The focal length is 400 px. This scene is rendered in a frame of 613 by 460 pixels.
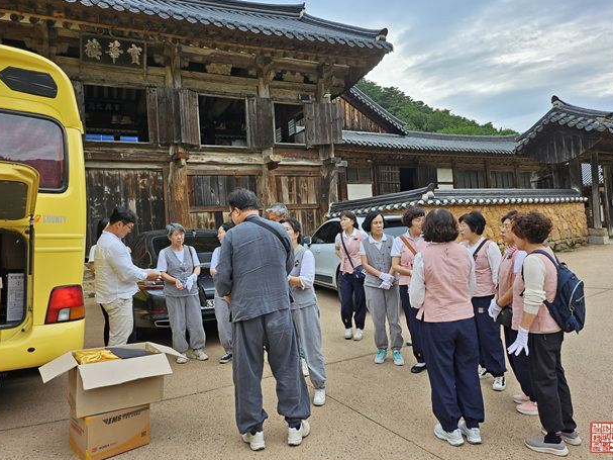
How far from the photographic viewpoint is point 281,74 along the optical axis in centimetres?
1073

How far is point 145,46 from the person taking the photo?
8787 millimetres

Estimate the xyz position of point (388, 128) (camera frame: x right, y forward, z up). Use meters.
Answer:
(3.46, 16.61, 4.27)

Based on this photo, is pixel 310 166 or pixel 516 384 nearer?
pixel 516 384

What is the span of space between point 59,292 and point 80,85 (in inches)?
267

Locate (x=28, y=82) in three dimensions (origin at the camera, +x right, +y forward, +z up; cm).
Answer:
(-236, 339, 126)

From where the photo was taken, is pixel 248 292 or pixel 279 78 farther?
pixel 279 78

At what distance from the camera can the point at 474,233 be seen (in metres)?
3.59

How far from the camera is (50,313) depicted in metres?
3.29

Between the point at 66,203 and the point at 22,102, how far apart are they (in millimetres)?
915

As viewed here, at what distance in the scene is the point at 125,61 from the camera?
28.6 ft

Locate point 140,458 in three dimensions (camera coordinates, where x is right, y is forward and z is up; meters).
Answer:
(-1.09, 2.64, -1.50)

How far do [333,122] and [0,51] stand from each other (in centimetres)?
856

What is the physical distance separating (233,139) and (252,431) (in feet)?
40.3

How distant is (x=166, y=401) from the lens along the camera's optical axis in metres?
3.55

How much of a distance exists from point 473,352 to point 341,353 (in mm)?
2298

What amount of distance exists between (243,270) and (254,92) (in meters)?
8.54

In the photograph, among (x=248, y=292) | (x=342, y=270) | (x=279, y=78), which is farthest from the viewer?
(x=279, y=78)

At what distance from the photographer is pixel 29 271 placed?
3272 millimetres

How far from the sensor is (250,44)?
9009 mm

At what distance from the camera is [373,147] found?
13.4 meters

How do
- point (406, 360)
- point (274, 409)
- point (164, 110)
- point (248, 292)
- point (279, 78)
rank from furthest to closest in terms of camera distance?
point (279, 78) > point (164, 110) > point (406, 360) > point (274, 409) > point (248, 292)

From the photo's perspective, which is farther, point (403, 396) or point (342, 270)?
point (342, 270)
